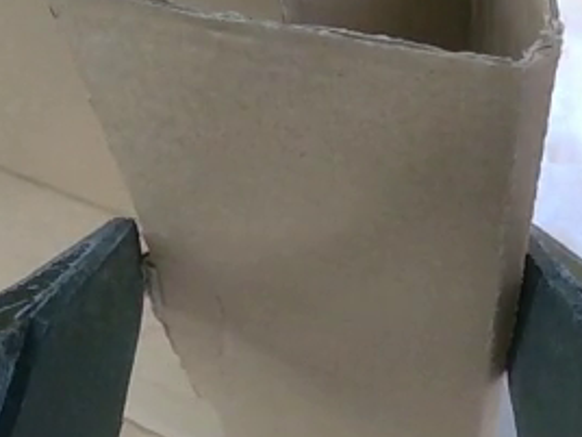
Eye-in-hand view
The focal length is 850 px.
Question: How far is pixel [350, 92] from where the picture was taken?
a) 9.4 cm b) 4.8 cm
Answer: a)

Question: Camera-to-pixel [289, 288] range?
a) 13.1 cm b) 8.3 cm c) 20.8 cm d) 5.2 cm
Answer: a)

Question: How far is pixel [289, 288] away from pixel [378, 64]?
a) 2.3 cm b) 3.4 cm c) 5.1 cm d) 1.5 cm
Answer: c)

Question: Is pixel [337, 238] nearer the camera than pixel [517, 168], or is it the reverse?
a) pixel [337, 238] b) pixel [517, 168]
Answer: b)

